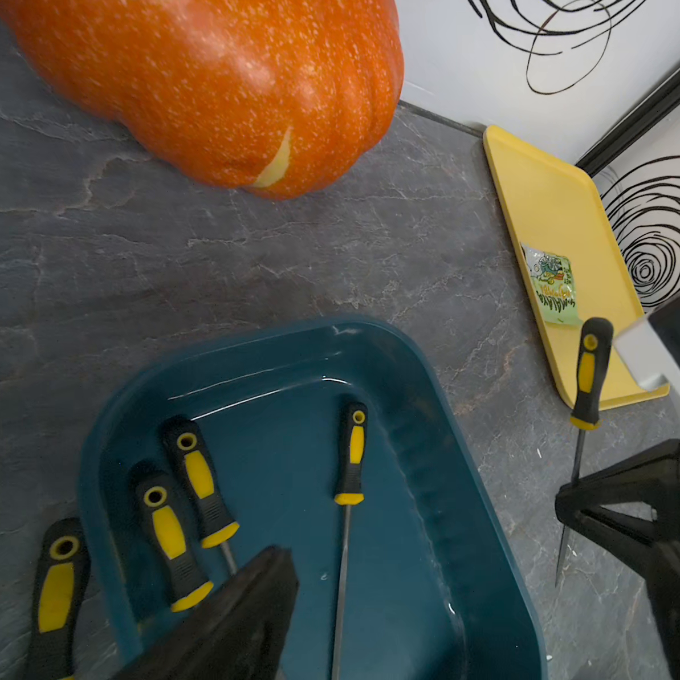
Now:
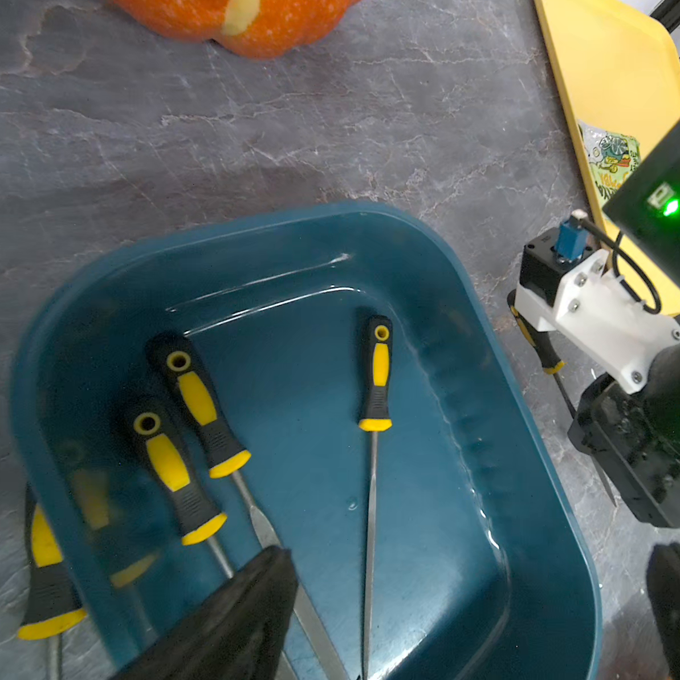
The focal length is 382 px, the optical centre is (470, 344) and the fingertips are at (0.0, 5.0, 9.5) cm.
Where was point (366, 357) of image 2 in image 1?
[344, 438]
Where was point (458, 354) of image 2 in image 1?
[423, 435]
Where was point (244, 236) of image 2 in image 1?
[258, 342]
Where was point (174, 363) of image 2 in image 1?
[183, 443]
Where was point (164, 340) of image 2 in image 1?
[176, 423]
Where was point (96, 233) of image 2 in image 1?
[124, 333]
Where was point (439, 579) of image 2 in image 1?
[401, 649]
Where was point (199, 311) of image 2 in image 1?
[207, 398]
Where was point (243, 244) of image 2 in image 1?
[258, 346]
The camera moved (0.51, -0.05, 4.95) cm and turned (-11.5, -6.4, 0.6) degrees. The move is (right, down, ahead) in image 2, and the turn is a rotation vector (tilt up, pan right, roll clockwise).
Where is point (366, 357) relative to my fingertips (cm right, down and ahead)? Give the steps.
Same point in image 1: (344, 438)
Lens distortion: small
Without the rotation = (344, 438) rotated by (11.5, 6.4, -0.6) degrees = (393, 359)
Parallax in x = 393 − 366 = 27 px
Pixels from centre = 393 − 470 = -77 px
Depth = (focal length × move right − pixels from centre × move ahead) / parallax = (382 × 0.51 − (-77) × 4.95) / 27 = (194.82 − (-381.15)) / 27 = 575.97 / 27 = 21.3 cm
Right of the camera = (x − centre x) × depth / focal length = (366 − 470) × 21.3 / 382 = -5.8 cm
Down from the camera = (y − centre y) × depth / focal length = (357 − 344) × 21.3 / 382 = 0.7 cm
Offset = (right, down, depth) − fingertips = (-5.8, 0.7, 21.3) − (0.0, 5.0, 9.5) = (-5.8, -4.3, 11.8) cm
Is that point where the fingertips would close? no
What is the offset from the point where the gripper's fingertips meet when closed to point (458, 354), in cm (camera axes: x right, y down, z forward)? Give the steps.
Same point in image 1: (423, 435)
Lens distortion: small
Without the rotation = (423, 435) rotated by (11.5, 6.4, -0.6) degrees = (467, 356)
Parallax in x = 467 − 458 = 9 px, too small to triangulate
Depth by eye ≈ 21.0 cm
Right of the camera = (x − centre x) × depth / focal length = (458 − 470) × 21.0 / 382 = -0.7 cm
Down from the camera = (y − centre y) × depth / focal length = (354 − 344) × 21.0 / 382 = 0.5 cm
Offset = (right, down, depth) − fingertips = (-0.7, 0.5, 21.0) − (0.0, 5.0, 9.5) = (-0.7, -4.5, 11.5) cm
Is that point where the fingertips would close? no
